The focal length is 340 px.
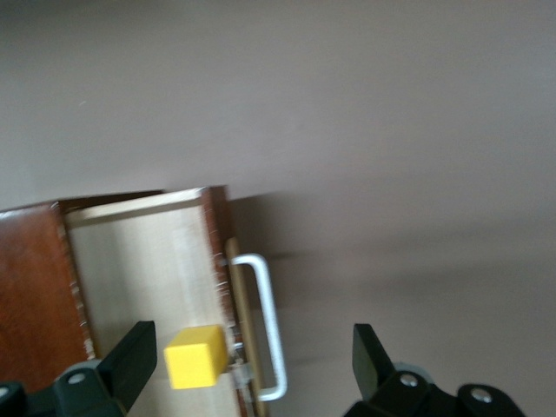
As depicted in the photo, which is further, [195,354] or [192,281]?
[192,281]

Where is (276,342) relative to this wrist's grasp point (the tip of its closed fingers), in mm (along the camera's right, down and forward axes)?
(7, 86, 204)

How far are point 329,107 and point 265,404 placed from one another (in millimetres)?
389

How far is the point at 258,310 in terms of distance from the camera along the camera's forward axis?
521 mm

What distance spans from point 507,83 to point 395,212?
0.218 meters

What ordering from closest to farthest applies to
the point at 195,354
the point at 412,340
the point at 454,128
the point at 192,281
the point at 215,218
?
the point at 215,218, the point at 195,354, the point at 192,281, the point at 454,128, the point at 412,340

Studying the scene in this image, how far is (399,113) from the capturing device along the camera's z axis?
458mm

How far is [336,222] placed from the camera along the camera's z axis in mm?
488

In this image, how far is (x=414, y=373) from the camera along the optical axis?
0.350ft

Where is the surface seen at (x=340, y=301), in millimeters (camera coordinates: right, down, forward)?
(89, 137, 500)

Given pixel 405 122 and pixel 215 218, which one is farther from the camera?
pixel 405 122

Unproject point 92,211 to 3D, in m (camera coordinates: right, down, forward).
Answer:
(-0.200, 0.002, 0.356)

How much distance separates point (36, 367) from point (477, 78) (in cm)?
61.9

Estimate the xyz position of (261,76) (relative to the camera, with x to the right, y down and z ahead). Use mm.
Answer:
(-27, -192, 483)

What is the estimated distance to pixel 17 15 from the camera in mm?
536

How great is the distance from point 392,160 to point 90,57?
48.7 centimetres

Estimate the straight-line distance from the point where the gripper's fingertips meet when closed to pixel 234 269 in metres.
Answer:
0.198

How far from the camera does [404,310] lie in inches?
19.12

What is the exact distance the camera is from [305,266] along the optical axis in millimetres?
503

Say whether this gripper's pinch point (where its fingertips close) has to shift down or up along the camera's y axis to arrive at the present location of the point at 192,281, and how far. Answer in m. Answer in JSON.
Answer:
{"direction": "down", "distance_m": 0.027}

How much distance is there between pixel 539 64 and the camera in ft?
1.394

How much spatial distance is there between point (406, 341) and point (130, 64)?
23.17 inches

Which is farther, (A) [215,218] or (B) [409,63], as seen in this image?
(B) [409,63]

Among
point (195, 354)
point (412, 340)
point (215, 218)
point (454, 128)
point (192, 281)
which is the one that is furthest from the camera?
point (412, 340)

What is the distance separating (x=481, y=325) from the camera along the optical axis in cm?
47.0

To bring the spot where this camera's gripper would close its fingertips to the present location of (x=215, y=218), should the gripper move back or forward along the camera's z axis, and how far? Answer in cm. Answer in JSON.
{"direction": "forward", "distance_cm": 17.1}

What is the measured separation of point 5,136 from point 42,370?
424mm
